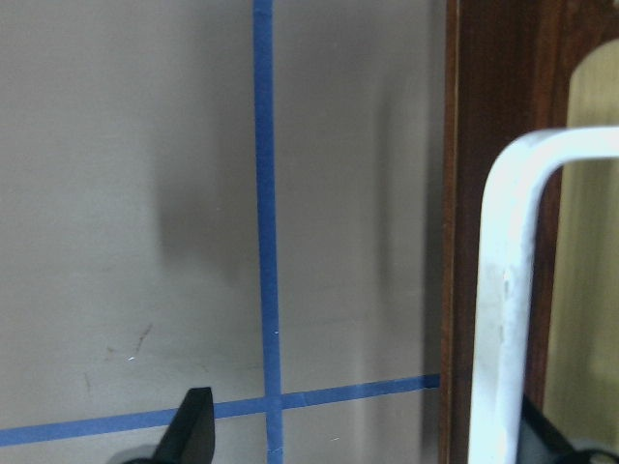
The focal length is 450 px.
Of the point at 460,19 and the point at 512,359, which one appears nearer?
the point at 512,359

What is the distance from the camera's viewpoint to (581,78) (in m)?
0.172

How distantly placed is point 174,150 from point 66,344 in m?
0.118

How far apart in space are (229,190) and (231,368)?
0.341 ft

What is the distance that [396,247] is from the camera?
0.273 m

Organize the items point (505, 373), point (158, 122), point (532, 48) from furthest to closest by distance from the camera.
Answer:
point (158, 122) → point (532, 48) → point (505, 373)

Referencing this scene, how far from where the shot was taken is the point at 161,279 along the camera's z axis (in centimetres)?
24.2

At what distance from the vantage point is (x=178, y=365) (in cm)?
25.4

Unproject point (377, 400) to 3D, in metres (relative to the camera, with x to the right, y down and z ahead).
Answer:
(0.042, 0.108, 0.290)

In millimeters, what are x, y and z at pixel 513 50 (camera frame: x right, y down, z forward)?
(91, -83, 204)

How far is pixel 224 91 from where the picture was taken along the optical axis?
232 mm

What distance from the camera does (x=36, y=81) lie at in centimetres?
21.0

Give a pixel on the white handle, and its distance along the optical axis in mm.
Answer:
[507,290], 135 mm

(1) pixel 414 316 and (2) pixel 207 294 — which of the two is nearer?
(2) pixel 207 294

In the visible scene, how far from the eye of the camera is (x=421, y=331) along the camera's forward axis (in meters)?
0.288

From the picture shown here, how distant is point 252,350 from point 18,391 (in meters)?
0.124

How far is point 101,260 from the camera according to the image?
23.3 centimetres

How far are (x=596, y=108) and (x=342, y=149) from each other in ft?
0.405
